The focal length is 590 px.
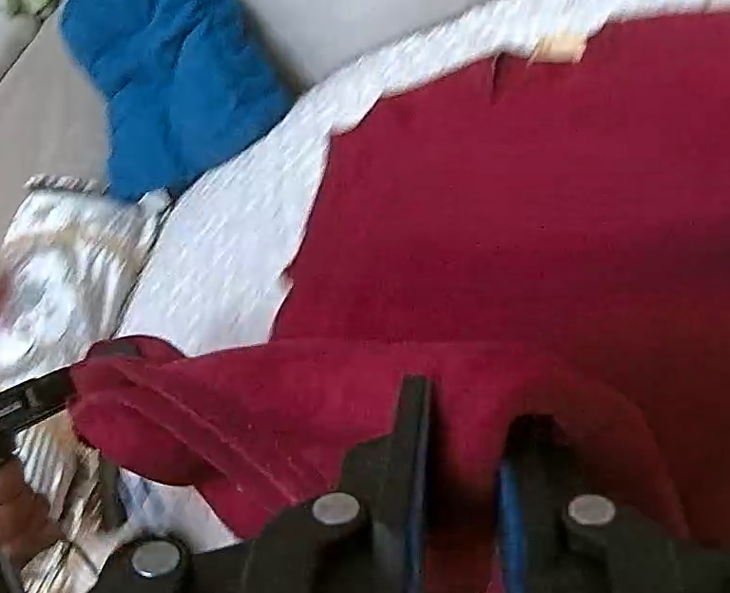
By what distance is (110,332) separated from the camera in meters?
0.81

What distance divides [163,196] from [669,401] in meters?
0.91

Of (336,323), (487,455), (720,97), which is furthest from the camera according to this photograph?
(336,323)

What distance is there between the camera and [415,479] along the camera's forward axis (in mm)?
87

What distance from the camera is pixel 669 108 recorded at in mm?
248

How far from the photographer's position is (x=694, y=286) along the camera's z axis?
200 millimetres

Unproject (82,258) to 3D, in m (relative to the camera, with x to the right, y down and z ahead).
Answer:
(-0.448, -0.051, 0.841)

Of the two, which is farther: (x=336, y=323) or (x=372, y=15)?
(x=372, y=15)

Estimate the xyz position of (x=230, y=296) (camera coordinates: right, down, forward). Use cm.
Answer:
(-13.2, 0.1, 56.2)

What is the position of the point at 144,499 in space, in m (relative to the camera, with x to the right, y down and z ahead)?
(-0.217, 0.197, 0.515)

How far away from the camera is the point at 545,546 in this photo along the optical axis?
7.3 centimetres

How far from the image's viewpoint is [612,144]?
266 millimetres

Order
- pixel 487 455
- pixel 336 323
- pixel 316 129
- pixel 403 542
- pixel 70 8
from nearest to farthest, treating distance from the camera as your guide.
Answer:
1. pixel 403 542
2. pixel 487 455
3. pixel 336 323
4. pixel 316 129
5. pixel 70 8

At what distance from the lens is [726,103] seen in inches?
8.67

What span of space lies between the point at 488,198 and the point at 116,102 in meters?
0.90

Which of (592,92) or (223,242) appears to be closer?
(592,92)

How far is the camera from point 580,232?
9.90 inches

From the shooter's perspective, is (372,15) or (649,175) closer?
(649,175)

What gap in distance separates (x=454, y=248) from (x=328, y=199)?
16.6 centimetres

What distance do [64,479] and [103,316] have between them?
0.26 m

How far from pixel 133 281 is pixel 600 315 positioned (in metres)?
0.79

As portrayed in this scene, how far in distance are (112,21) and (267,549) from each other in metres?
0.96

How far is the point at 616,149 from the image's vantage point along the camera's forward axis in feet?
0.86
